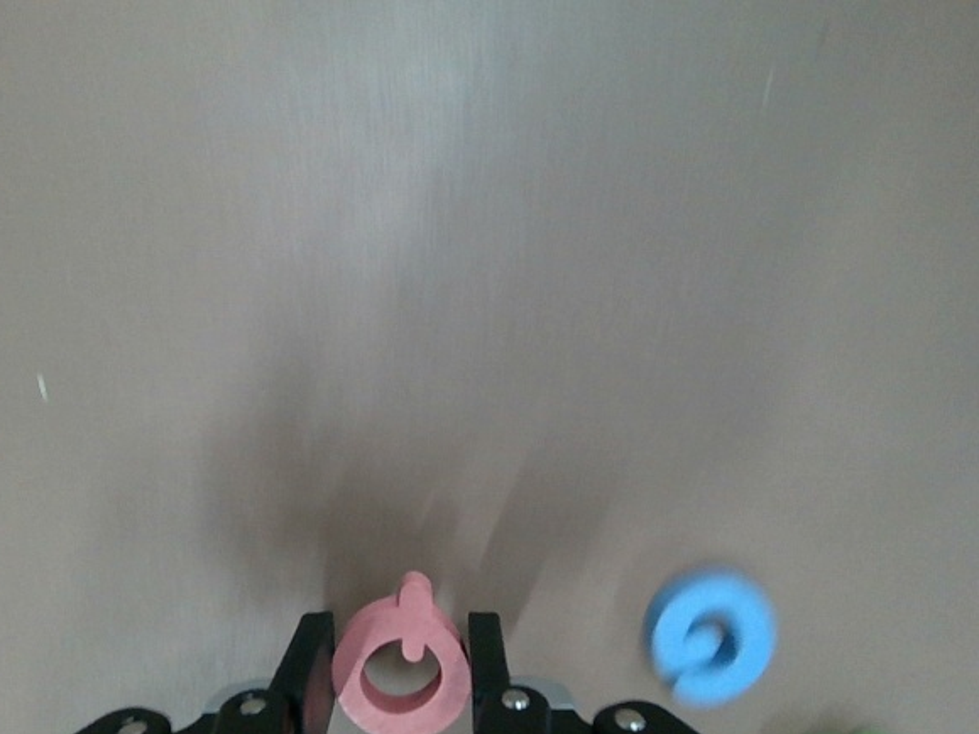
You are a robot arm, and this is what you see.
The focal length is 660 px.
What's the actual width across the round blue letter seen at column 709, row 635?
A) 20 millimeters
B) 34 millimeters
B)
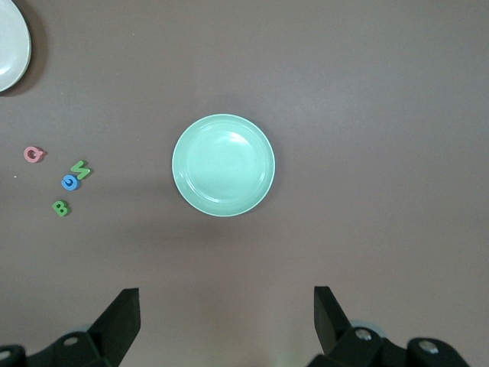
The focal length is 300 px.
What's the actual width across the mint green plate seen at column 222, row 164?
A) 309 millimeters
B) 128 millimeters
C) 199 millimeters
C)
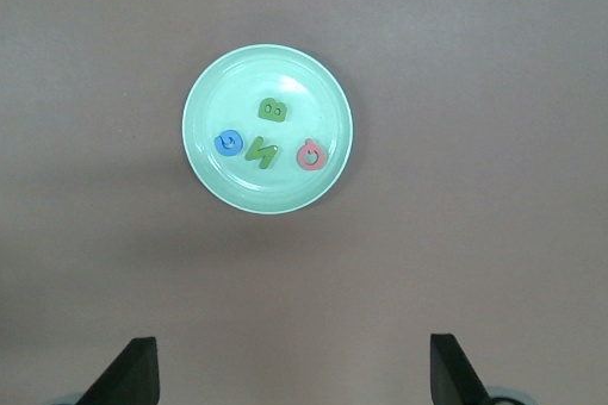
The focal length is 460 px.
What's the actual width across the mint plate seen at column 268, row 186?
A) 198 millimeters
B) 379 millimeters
A)
